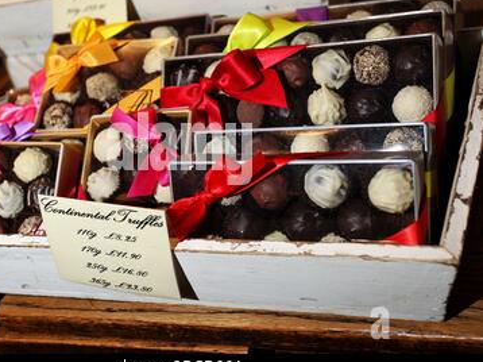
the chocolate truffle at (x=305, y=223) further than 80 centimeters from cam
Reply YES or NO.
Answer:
NO
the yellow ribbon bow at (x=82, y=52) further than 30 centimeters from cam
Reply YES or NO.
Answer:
YES
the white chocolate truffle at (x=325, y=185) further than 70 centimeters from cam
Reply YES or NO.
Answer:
NO
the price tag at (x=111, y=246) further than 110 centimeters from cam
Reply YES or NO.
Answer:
NO
